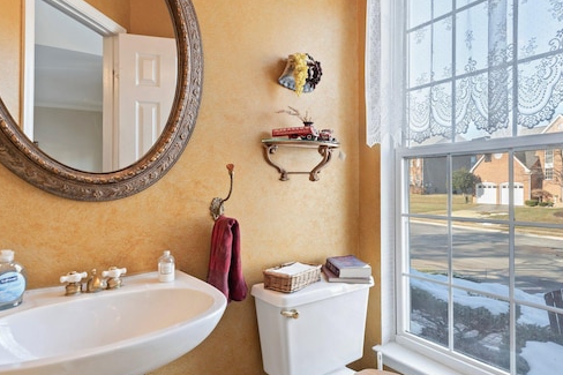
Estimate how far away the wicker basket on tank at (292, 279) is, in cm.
140.2
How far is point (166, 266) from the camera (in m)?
1.165
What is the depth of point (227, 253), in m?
1.295
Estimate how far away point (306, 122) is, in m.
1.512
